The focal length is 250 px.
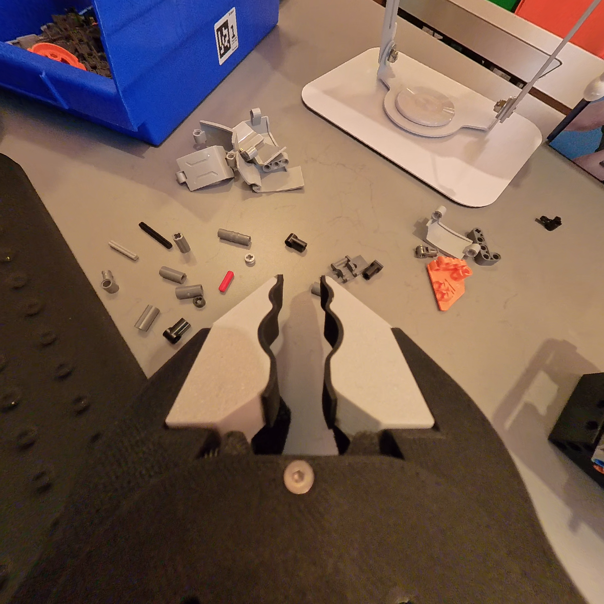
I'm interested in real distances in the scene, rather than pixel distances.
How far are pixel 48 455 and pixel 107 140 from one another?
248 mm

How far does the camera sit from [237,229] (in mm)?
199

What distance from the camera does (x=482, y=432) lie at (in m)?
0.062

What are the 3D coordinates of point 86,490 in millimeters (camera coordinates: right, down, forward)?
(-43, 38, 50)

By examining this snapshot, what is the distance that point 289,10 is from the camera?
34.3 cm

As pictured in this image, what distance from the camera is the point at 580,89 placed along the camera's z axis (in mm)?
319

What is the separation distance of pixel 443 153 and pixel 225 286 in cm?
24.5

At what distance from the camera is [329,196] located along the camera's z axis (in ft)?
0.721

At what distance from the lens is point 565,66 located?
0.339 meters

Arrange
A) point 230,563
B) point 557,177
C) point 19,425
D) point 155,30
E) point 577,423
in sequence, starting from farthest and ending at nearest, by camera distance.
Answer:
point 557,177 > point 155,30 > point 577,423 > point 19,425 > point 230,563

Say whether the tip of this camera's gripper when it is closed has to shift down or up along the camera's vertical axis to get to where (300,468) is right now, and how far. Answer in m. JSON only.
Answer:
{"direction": "down", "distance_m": 0.049}

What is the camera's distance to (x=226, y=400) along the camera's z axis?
68mm

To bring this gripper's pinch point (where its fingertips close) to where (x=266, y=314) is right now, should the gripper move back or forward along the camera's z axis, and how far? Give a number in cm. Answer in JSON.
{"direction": "back", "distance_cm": 5.2}

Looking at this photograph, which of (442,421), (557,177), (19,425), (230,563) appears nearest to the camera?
(230,563)

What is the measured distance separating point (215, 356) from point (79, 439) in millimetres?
100

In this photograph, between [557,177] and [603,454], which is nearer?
[603,454]

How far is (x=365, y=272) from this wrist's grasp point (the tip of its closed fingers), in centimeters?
5.7

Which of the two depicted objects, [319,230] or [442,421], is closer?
[442,421]

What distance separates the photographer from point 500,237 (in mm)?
215

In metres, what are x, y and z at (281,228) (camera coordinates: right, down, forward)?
(-0.017, -0.059, 0.203)

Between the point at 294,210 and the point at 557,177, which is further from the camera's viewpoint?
the point at 557,177

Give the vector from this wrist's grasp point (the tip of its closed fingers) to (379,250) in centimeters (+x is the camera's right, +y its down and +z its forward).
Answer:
(6.1, -2.6, 4.9)

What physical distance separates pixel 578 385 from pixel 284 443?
0.194 meters

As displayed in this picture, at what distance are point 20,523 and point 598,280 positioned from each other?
0.386 metres

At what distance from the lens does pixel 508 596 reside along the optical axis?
1.45 inches

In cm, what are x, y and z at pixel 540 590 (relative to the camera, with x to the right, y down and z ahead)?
(3.5, 4.3, 3.8)

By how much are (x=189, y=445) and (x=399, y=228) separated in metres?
0.210
